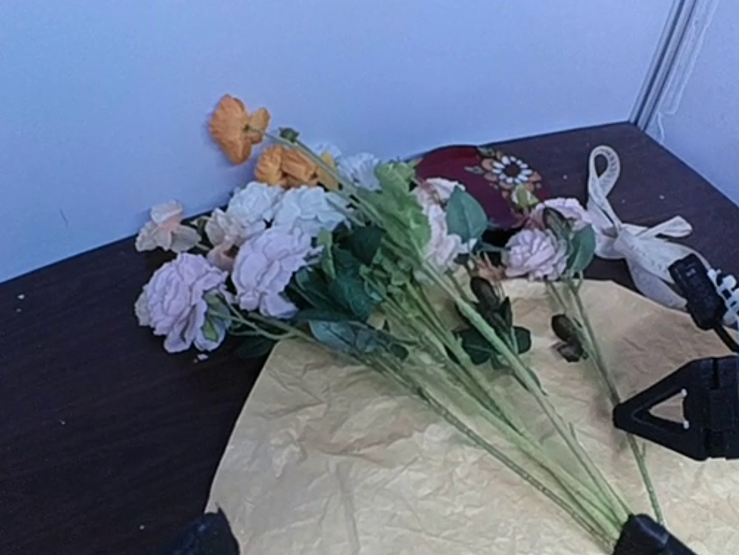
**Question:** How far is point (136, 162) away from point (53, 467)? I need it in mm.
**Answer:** 282 mm

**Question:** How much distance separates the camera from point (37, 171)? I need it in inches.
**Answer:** 15.2 in

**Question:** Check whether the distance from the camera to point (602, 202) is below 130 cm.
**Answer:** yes

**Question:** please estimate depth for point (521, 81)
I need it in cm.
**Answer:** 59.7 cm

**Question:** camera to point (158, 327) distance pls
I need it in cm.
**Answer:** 33.2 cm

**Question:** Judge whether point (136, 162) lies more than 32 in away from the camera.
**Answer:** no

